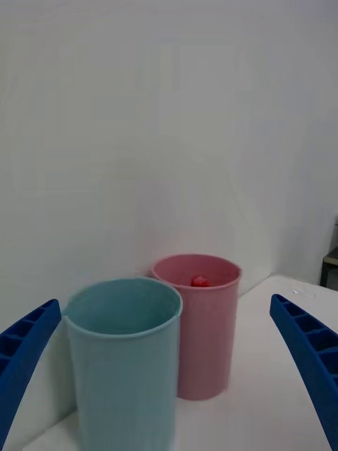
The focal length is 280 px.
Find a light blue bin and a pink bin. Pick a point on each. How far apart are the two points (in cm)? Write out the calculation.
Light blue bin: pixel (124, 349), depth ≈ 32.1 cm
Pink bin: pixel (207, 323), depth ≈ 45.2 cm
Gap across the image ≈ 11.5 cm
Depth gap = 45.2 - 32.1 = 13.1 cm
Distance = sqrt(gap across the image^2 + depth gap^2) = sqrt(11.5^2 + 13.1^2) = 17.4 cm
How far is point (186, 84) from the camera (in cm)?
52.0
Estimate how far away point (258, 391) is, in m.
0.508
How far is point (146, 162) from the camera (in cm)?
48.9
